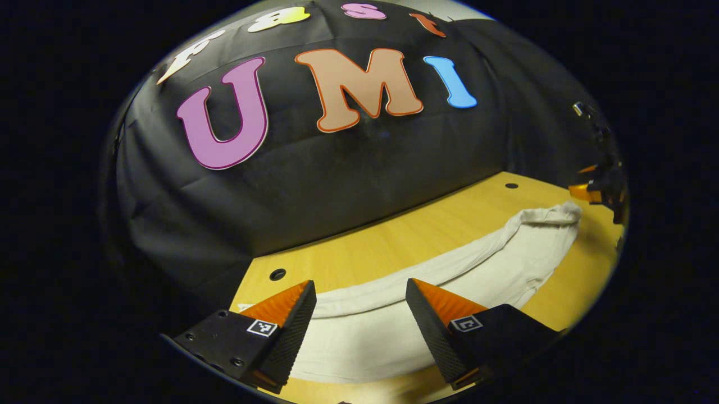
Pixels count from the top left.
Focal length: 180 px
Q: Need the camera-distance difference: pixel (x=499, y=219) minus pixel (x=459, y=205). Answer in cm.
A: -13.6 cm
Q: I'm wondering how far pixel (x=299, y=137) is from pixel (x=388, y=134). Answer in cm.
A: 23.5 cm
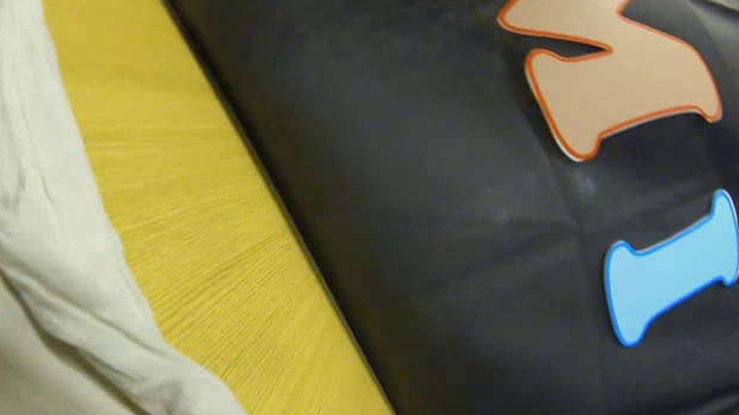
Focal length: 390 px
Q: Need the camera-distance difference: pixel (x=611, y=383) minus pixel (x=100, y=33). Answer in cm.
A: 16.3 cm
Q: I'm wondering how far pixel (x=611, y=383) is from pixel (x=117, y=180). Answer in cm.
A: 66.8 cm
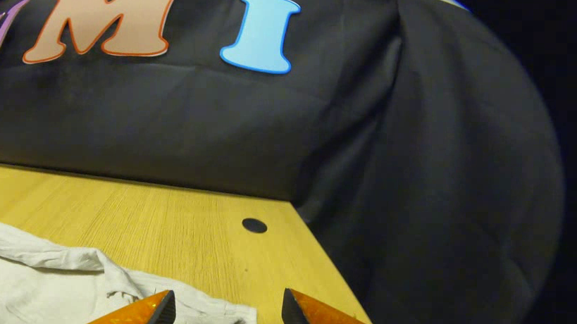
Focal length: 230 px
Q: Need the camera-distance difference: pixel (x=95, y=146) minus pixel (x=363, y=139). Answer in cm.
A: -32.4 cm
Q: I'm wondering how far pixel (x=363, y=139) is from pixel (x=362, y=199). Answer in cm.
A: 22.0 cm
